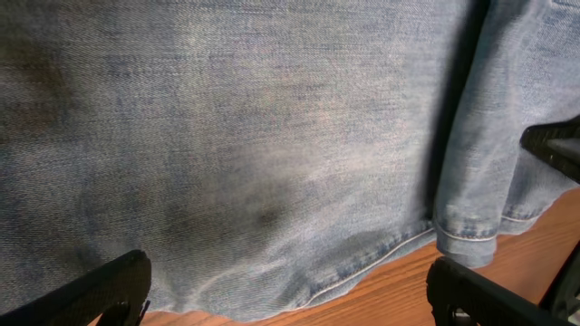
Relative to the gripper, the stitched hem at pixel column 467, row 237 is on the right.
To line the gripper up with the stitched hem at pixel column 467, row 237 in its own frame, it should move 13.2 cm right and 7.3 cm down.
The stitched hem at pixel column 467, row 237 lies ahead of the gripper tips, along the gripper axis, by 10.1 cm.
